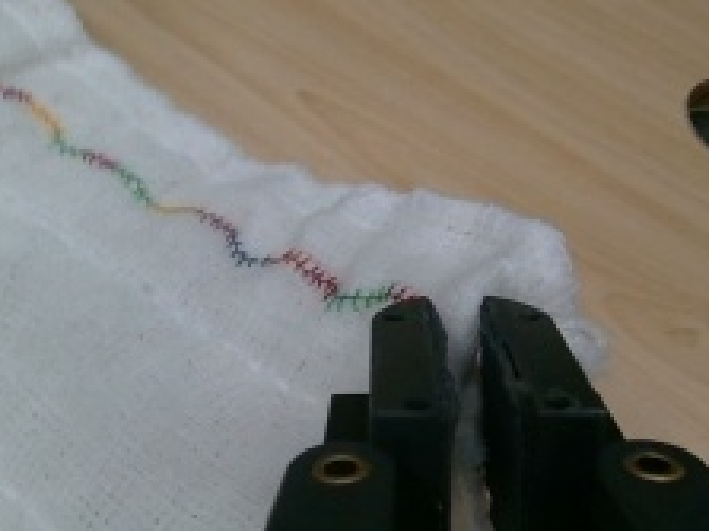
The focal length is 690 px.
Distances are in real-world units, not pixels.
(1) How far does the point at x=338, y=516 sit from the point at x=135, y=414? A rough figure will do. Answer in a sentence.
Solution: My estimate is 10 cm.
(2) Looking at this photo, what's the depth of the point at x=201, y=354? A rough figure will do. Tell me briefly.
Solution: Somewhere near 16 cm.
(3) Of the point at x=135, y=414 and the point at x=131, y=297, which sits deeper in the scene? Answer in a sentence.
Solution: The point at x=131, y=297 is further.
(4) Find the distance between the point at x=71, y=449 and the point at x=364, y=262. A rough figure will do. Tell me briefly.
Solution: 8 cm
